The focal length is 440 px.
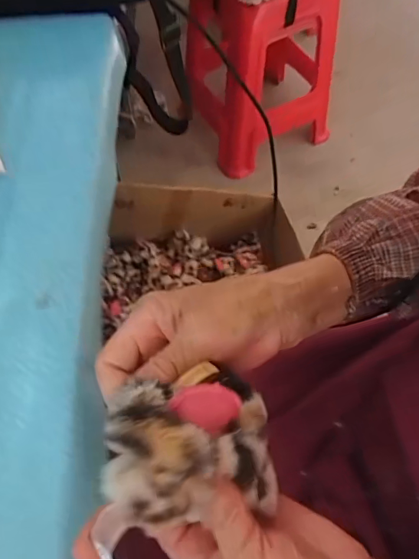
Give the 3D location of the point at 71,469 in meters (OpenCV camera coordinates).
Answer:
(-0.088, 0.121, 0.270)

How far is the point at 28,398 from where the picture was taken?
289 mm

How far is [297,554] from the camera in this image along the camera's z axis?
0.20 m

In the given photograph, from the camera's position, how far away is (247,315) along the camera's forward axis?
0.824 ft

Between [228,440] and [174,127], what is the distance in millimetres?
541

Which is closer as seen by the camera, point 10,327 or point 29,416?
point 29,416

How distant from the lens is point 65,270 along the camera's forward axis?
34.4 cm

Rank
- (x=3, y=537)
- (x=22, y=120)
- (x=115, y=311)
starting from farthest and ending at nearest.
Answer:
(x=115, y=311) > (x=22, y=120) > (x=3, y=537)

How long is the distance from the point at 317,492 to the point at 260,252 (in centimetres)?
76.5

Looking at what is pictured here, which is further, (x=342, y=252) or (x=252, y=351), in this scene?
(x=342, y=252)

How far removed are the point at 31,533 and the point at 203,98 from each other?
1420 mm

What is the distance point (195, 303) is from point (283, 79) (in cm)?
157.6

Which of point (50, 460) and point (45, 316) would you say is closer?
point (50, 460)

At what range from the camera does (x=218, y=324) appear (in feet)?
0.79

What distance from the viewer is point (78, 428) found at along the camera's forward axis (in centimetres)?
28.3

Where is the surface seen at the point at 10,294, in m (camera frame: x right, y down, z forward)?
(-0.150, 0.013, 0.333)

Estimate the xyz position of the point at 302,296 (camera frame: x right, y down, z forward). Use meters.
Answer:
(0.057, 0.012, 0.274)

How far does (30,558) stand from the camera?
0.24m

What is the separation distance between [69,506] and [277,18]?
120.3 centimetres

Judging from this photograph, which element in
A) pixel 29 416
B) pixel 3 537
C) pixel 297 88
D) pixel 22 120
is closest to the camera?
pixel 3 537

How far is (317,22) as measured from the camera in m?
1.19

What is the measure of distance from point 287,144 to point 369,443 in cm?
120.1

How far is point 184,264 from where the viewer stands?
1.06 meters
